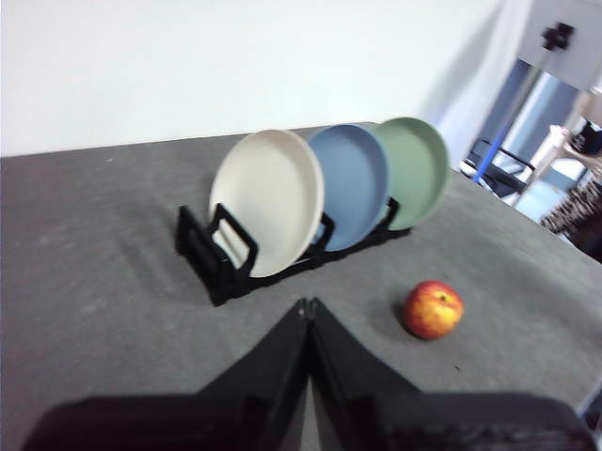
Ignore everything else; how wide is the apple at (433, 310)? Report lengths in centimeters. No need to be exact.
7 centimeters
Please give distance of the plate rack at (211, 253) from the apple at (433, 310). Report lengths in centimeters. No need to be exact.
29 centimeters
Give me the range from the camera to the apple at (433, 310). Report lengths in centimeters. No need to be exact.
55 centimeters
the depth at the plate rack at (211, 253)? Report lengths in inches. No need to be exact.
21 inches
